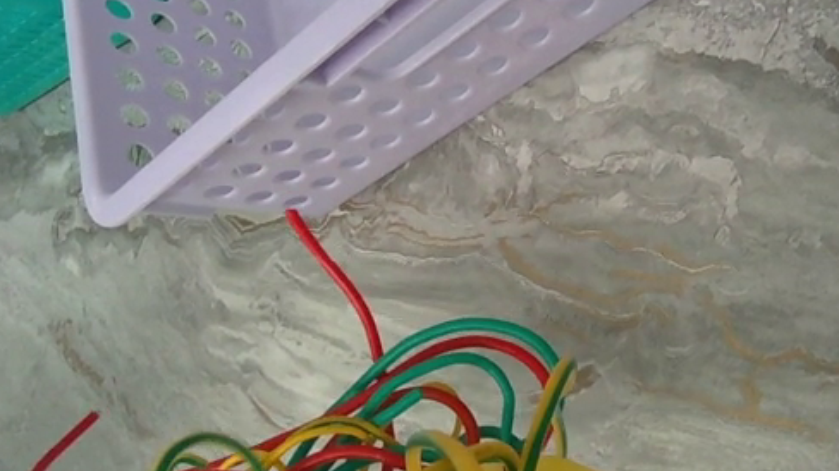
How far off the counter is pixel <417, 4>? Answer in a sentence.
Its height is 7.2cm.

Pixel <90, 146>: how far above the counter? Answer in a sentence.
Its height is 8.1cm.

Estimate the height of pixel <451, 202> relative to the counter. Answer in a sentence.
Its height is 0.0cm.

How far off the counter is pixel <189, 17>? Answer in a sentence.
It's 4.1cm up.

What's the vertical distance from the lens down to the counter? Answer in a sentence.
The camera is at 17.5cm.

